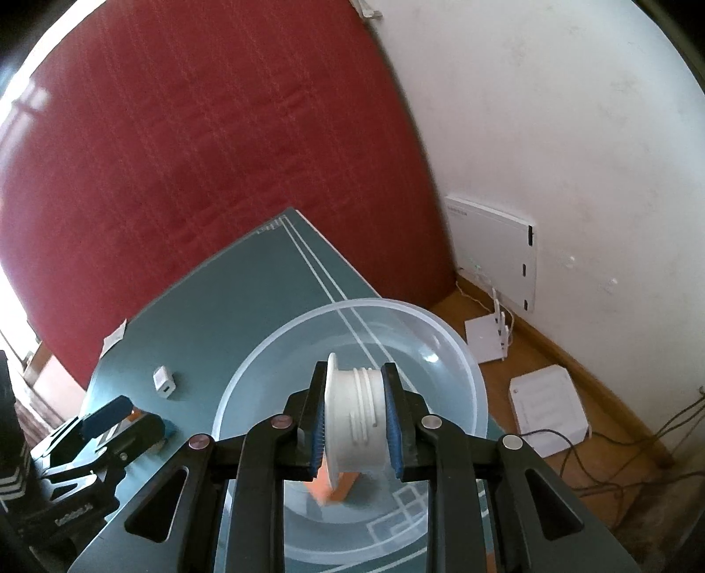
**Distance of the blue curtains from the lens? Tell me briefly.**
I can't spot any blue curtains.

**Give me the depth of the white threaded plastic fitting. Tell me briefly.**
Looks like 9.2 centimeters.

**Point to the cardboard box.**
I can't see the cardboard box here.

